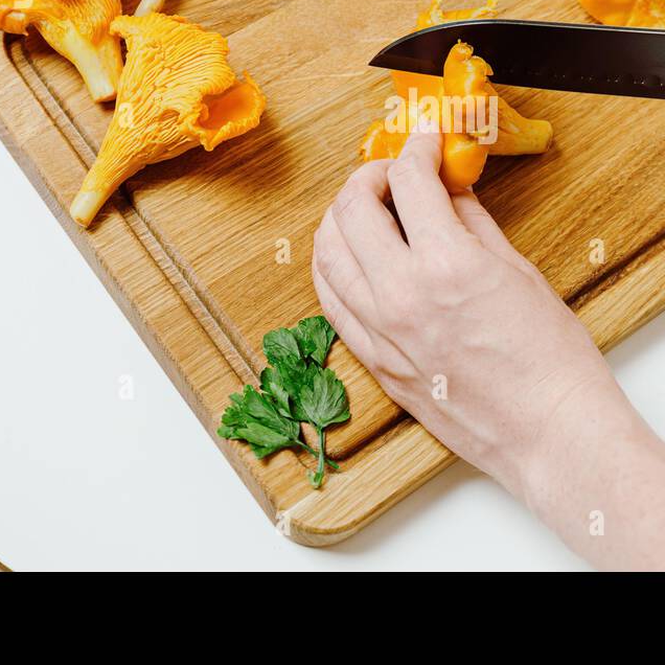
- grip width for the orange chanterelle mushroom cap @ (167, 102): 7.1 centimetres
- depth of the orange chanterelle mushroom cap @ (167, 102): 80.1 centimetres
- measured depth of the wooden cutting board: 87.7 centimetres
